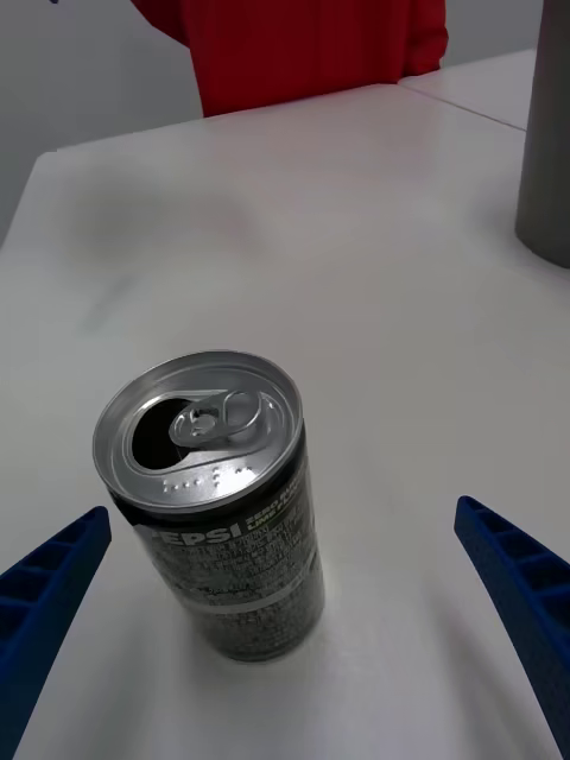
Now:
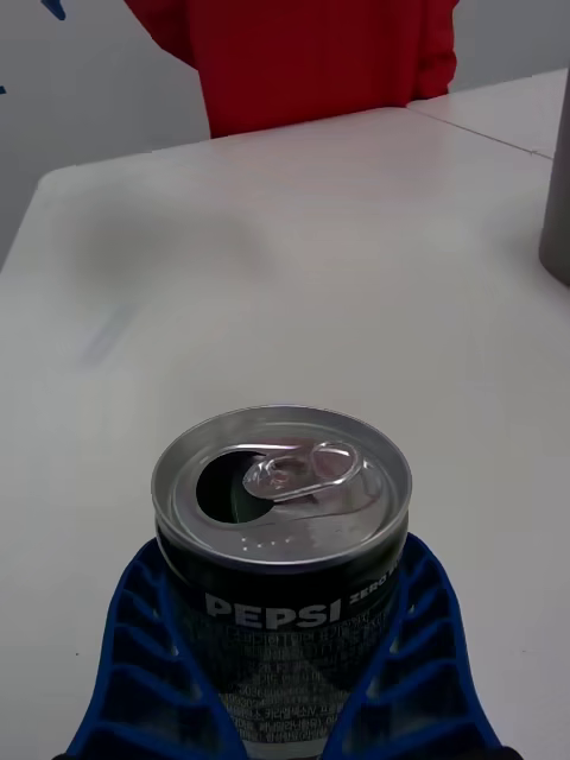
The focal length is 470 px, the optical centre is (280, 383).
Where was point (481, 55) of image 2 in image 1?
[477, 28]
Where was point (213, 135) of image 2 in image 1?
[205, 114]
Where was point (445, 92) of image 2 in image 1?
[437, 67]
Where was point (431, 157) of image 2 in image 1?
[419, 134]
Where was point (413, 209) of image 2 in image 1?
[399, 185]
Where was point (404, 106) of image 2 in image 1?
[395, 82]
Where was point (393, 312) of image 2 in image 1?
[374, 282]
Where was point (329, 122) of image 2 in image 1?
[321, 100]
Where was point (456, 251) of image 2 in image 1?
[437, 224]
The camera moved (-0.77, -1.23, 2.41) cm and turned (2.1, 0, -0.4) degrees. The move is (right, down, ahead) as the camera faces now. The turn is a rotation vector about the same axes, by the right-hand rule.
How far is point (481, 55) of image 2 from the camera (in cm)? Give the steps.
Same point in image 1: (477, 28)
Lens distortion: too large to triangulate
Depth by eye ~ 118.1 cm
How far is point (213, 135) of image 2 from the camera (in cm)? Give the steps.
Same point in image 1: (205, 114)
Lens distortion: small
Without the rotation = (205, 114) rotated by (-2.1, 0, 0.4) degrees = (208, 136)
Disparity in x = 208 - 213 = -5 px, too small to triangulate
Depth by eye ~ 76.4 cm
